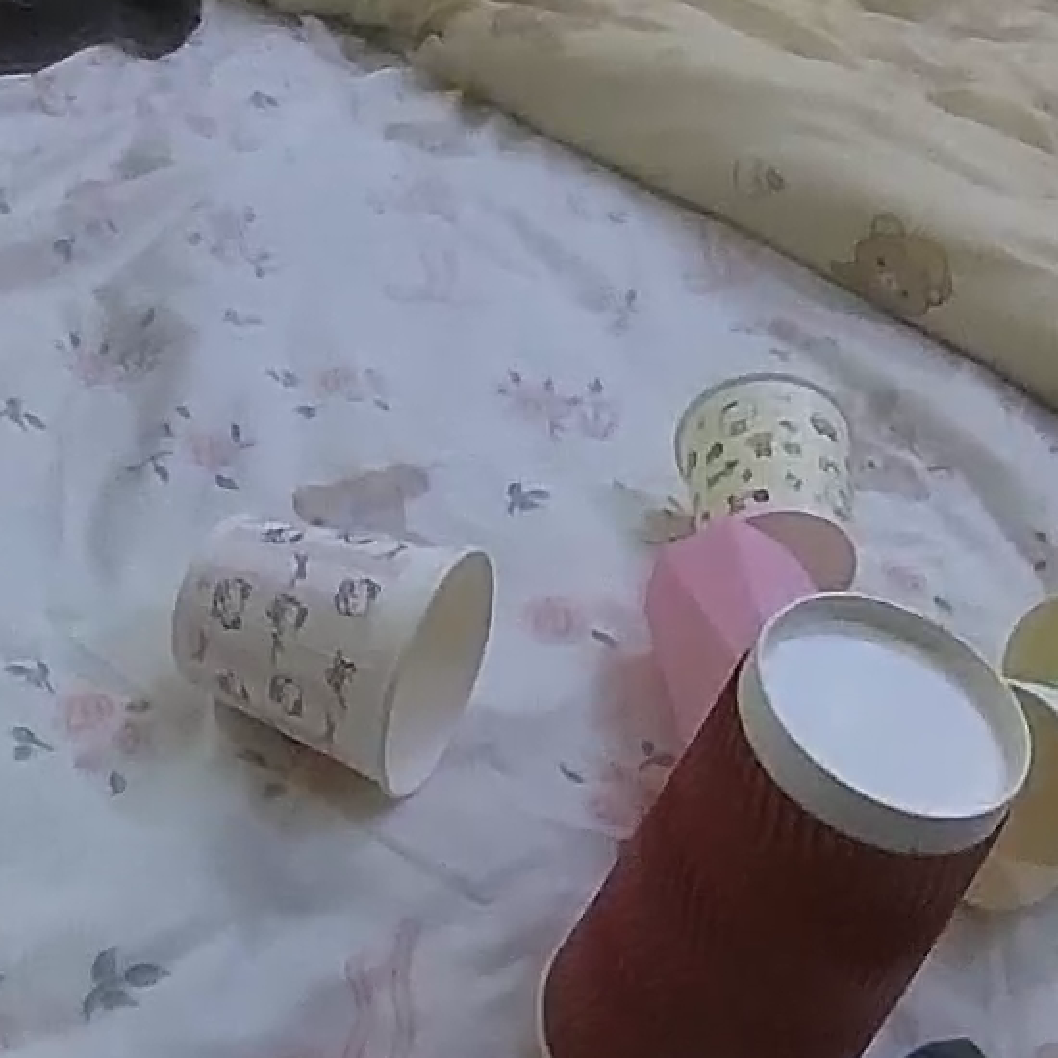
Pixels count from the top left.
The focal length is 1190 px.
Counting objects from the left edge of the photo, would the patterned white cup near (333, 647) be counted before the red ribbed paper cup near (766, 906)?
yes
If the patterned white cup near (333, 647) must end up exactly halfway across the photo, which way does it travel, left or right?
right
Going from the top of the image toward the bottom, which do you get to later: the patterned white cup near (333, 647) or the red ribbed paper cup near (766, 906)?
the red ribbed paper cup
